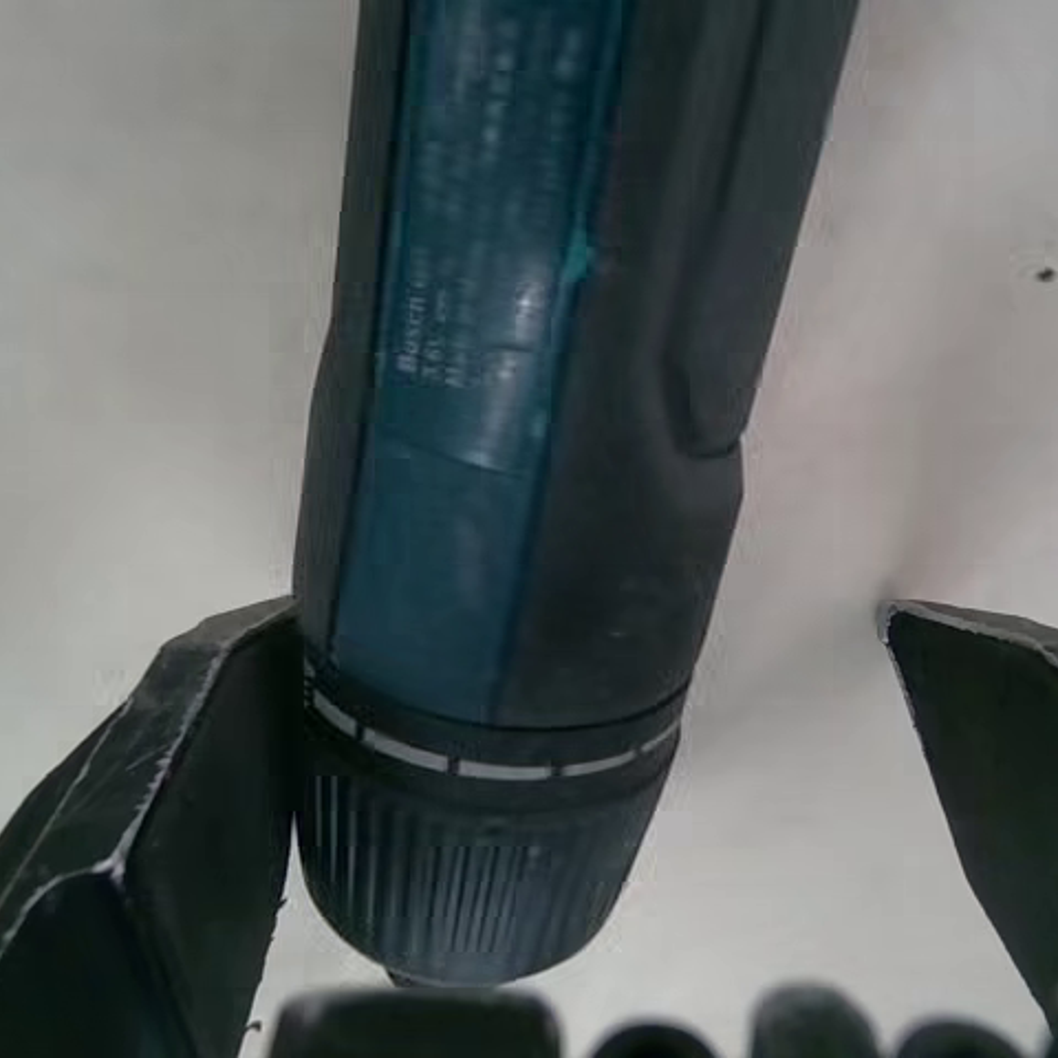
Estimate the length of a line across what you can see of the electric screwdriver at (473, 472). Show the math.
Actual size: about 3.6 cm
Opposite edges: (309, 452), (737, 504)
Size in pixels = sqrt((737 - 309)^2 + (504 - 452)^2) = 431 px
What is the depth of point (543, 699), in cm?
7.0
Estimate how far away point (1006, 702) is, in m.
0.080
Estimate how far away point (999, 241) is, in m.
0.083
